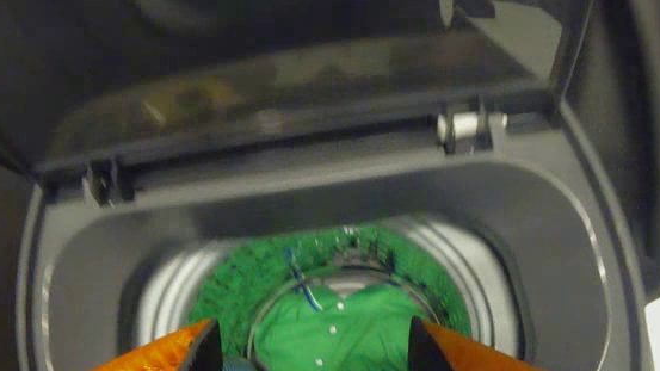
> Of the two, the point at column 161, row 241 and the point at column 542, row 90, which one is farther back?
The point at column 161, row 241
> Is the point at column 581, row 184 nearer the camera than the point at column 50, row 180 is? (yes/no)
Yes
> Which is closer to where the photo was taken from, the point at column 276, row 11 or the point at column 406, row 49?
The point at column 276, row 11
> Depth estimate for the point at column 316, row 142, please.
Roughly 23.1 centimetres
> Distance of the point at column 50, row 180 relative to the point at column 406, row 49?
Roughly 24.5 centimetres
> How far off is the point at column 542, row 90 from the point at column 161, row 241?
Roughly 27.8 centimetres
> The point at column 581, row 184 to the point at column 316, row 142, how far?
Roughly 15.5 centimetres
